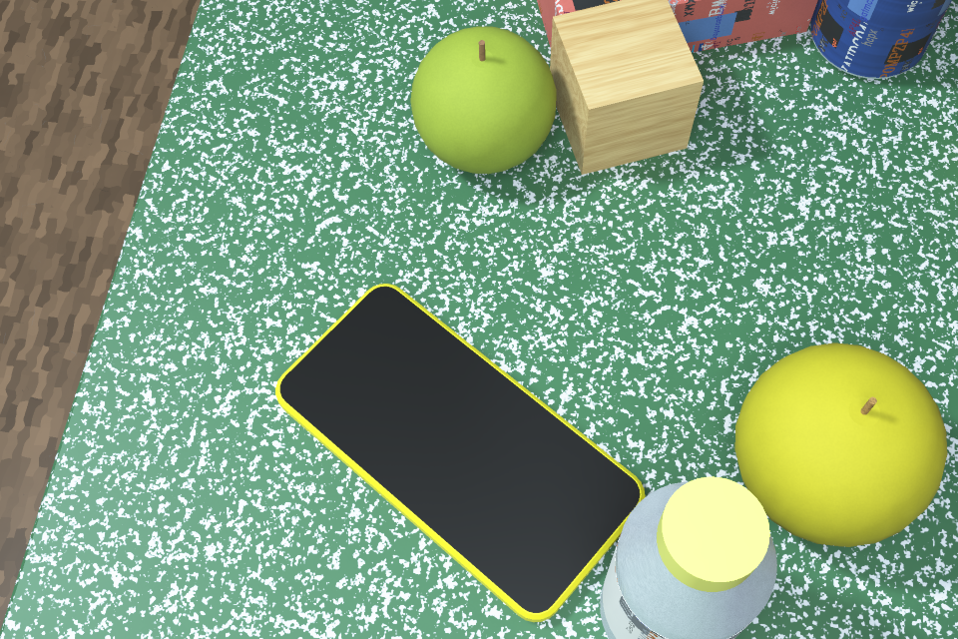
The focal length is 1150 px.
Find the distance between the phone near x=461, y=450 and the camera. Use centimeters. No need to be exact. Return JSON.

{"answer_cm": 44}

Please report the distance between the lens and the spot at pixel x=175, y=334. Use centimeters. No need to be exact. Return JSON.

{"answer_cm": 48}

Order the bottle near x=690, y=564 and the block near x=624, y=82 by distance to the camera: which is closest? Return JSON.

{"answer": "bottle"}

